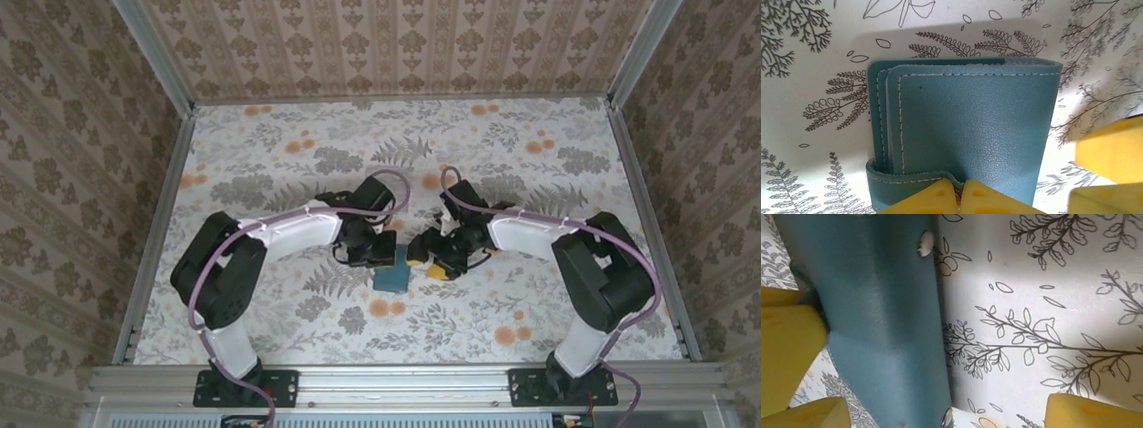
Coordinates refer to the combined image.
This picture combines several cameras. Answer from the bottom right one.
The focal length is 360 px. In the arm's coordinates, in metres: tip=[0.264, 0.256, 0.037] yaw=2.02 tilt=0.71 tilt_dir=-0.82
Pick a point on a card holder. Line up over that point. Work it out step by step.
Card holder: pixel (877, 294)
Where the gripper would land: (1002, 350)
Gap right in the picture ≈ -0.024 m
Gap up in the picture ≈ 0.027 m
Picture right, in the arm's axes = (cos(yaw), sin(yaw)) = (cos(2.02), sin(2.02)) = (-0.434, 0.901)
Picture up, in the arm's axes = (-sin(yaw), cos(yaw)) = (-0.901, -0.434)
Move = gap right × picture right + gap up × picture up = -0.024 × (-0.434, 0.901) + 0.027 × (-0.901, -0.434) = (-0.014, -0.033) m
Target = tip + move = (0.264, 0.256) + (-0.014, -0.033) = (0.250, 0.223) m
Distance to move = √((-0.014)² + (-0.033)²) = 0.036 m
Lined up to begin with (within 0.02 m)? 0.036 ≥ 0.02, so no
